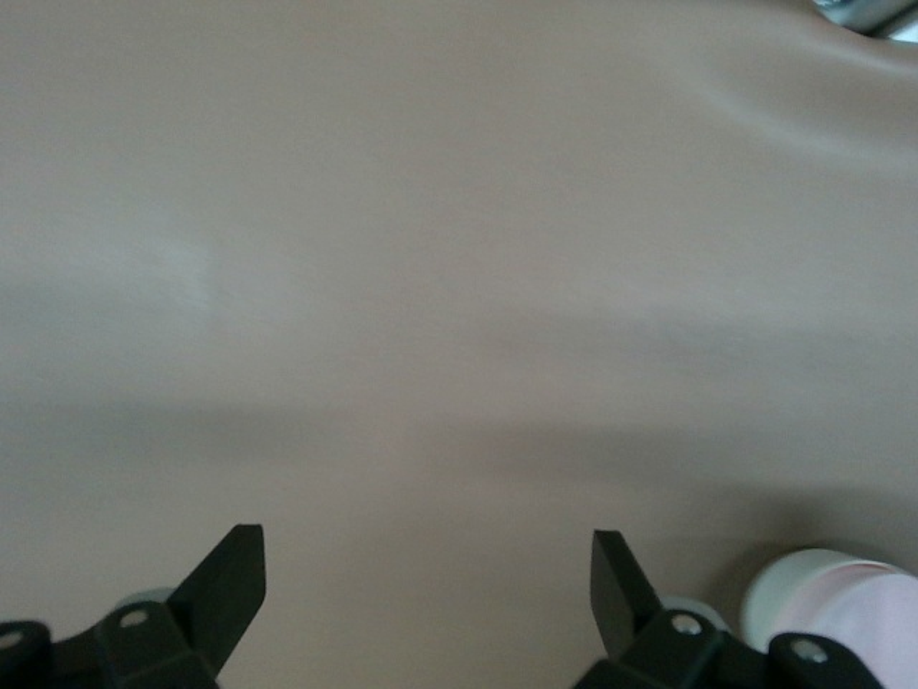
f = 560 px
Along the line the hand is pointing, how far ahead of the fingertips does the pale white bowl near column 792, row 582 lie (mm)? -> 191 mm
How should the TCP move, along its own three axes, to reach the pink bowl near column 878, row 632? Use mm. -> right: 267 mm, down: 127 mm, forward: 168 mm
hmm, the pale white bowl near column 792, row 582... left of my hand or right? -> right
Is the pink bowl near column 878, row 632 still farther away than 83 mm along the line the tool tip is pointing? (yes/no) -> yes
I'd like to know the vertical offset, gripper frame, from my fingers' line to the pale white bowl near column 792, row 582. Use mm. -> down: 107 mm
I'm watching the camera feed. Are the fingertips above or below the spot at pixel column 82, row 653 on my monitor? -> above
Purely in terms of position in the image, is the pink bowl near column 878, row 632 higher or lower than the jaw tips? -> lower
